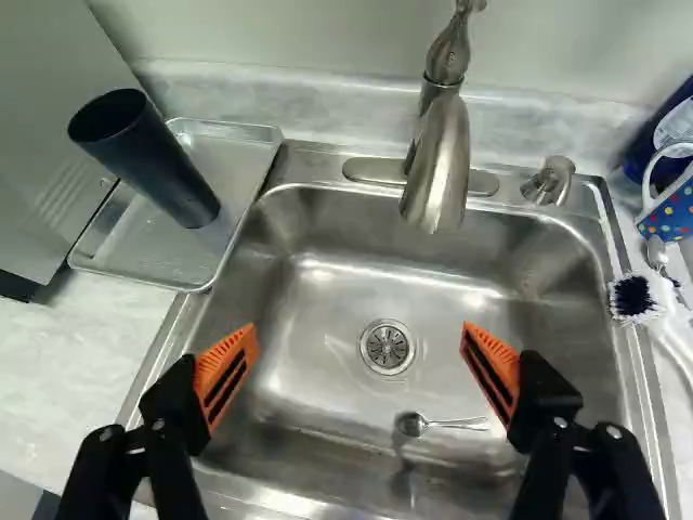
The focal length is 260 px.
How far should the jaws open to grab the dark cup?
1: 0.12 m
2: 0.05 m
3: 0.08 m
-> 3
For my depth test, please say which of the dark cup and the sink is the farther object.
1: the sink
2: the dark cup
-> 1
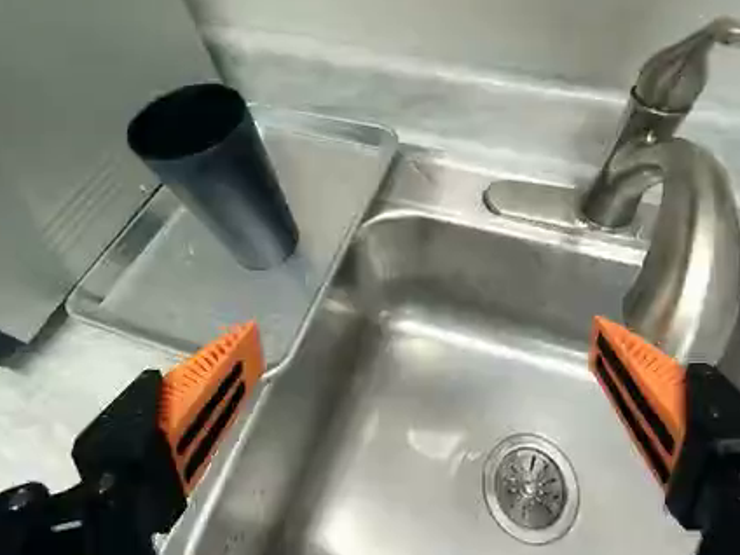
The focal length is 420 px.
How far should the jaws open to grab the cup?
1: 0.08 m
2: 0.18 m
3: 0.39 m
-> 1
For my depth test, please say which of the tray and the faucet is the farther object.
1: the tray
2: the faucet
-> 1
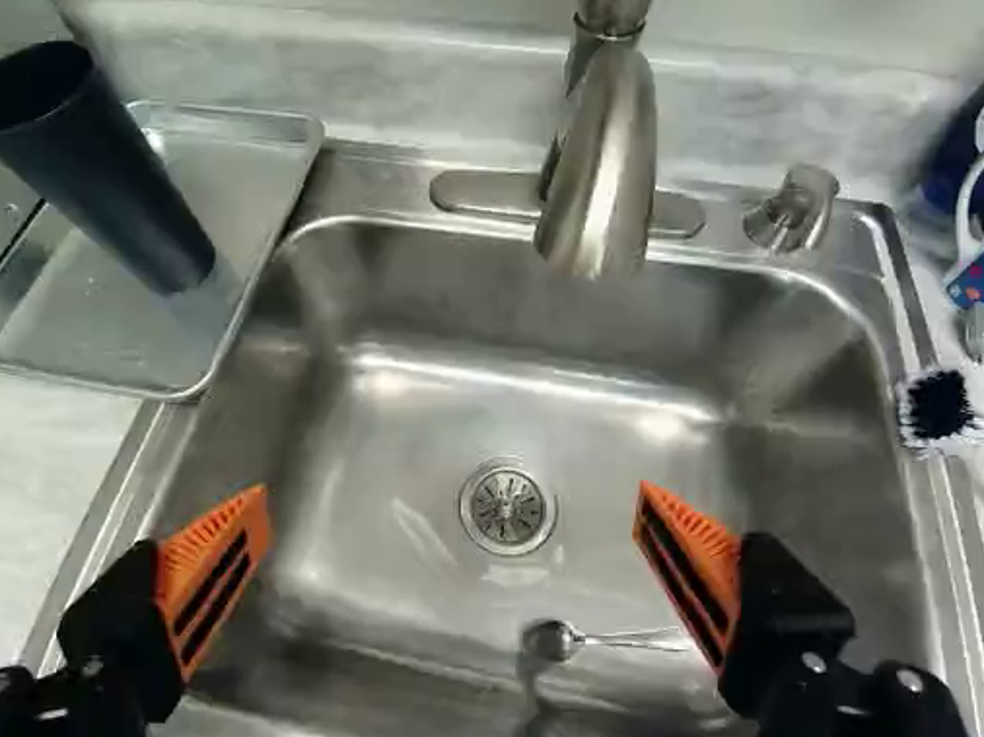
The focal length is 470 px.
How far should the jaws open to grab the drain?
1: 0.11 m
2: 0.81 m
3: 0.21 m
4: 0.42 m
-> 1
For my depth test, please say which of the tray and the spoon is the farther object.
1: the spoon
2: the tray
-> 1
